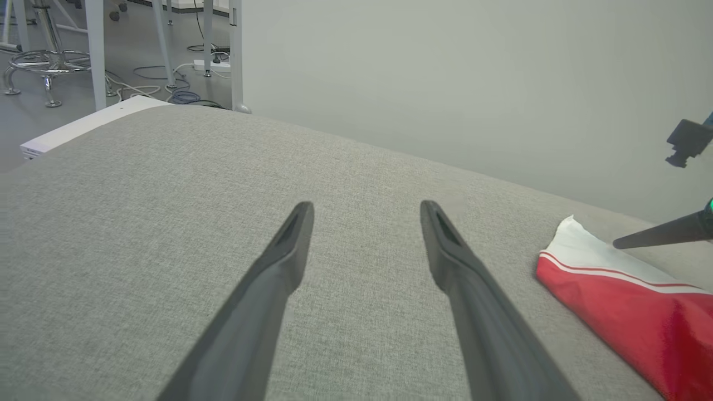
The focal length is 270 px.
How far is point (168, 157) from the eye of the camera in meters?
0.287

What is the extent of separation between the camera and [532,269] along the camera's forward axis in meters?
0.263

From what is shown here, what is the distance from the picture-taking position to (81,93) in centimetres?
102.2

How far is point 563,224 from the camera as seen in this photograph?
340 mm

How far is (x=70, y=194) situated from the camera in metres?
0.225

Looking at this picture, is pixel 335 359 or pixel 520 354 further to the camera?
pixel 335 359

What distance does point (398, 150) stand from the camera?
2.189 ft

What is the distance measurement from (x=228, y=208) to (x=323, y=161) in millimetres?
133

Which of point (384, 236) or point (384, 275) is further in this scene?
point (384, 236)

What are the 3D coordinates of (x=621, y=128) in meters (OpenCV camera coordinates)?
(0.545, -0.126, 0.535)

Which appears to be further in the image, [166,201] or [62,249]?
[166,201]

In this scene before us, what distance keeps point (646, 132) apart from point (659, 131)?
23 millimetres

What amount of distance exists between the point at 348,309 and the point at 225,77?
1.595 meters

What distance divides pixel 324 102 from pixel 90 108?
95.9 centimetres

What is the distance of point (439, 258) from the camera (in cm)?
8.2

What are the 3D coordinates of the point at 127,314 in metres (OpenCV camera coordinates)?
(-0.141, 0.077, 0.162)

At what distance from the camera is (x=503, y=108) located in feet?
1.848

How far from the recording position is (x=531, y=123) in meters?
0.568

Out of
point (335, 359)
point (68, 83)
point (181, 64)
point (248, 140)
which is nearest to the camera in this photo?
point (335, 359)

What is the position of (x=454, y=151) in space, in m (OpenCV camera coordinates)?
(0.231, -0.093, 0.639)

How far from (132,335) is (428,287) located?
0.665 feet

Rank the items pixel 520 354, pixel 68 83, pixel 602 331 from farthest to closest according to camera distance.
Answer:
pixel 68 83 > pixel 602 331 > pixel 520 354

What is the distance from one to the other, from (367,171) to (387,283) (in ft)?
0.523
